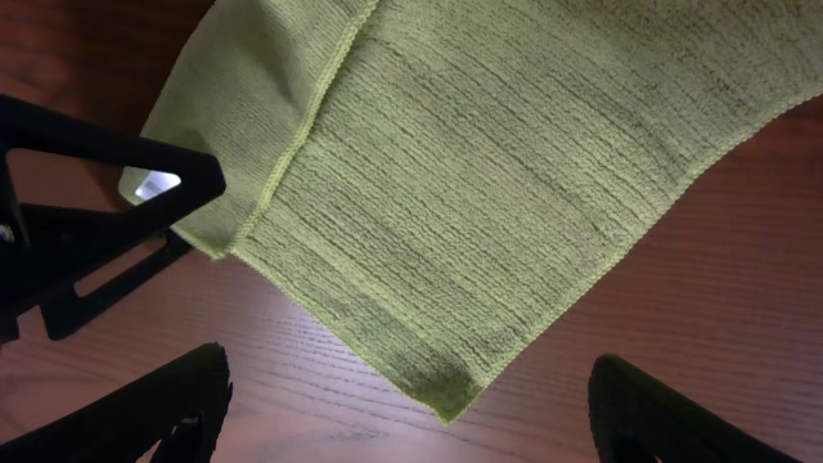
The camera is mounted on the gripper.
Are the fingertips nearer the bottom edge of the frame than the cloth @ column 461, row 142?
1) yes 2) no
1
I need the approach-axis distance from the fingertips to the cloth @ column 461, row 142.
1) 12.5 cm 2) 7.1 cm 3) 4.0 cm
1
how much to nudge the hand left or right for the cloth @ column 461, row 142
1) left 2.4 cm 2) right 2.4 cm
2
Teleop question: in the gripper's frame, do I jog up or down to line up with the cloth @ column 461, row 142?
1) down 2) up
2
